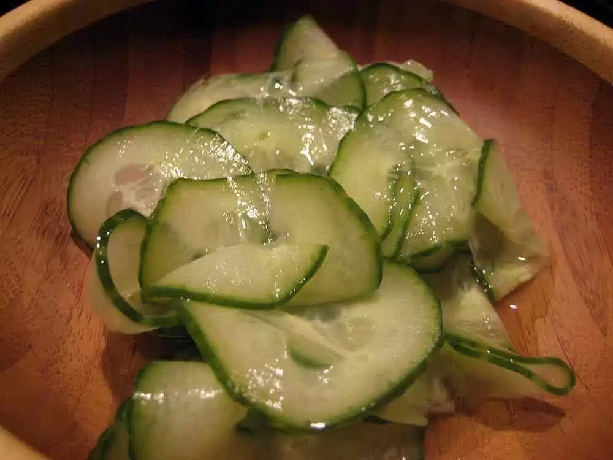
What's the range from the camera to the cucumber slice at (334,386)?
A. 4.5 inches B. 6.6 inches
B. 6.6 inches
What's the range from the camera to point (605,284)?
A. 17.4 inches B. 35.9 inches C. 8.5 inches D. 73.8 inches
C. 8.5 inches
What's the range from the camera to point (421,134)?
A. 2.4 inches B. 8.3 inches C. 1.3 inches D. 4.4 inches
B. 8.3 inches
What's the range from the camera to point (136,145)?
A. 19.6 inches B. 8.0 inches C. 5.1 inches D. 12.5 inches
B. 8.0 inches
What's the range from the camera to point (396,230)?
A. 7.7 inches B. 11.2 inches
A. 7.7 inches
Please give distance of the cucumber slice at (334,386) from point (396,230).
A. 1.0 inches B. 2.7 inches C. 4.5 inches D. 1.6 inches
D. 1.6 inches
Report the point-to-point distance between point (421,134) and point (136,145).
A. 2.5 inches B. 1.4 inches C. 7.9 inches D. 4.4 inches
A. 2.5 inches
